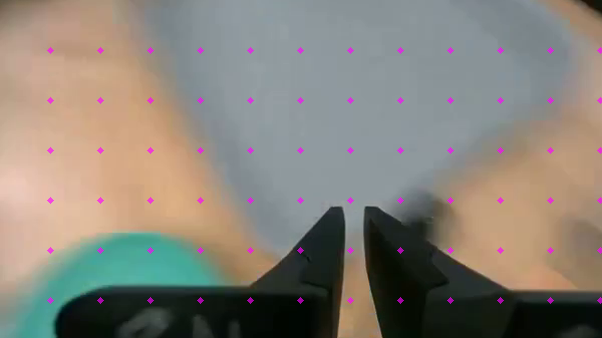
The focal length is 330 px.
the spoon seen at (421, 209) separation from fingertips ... 18 centimeters.
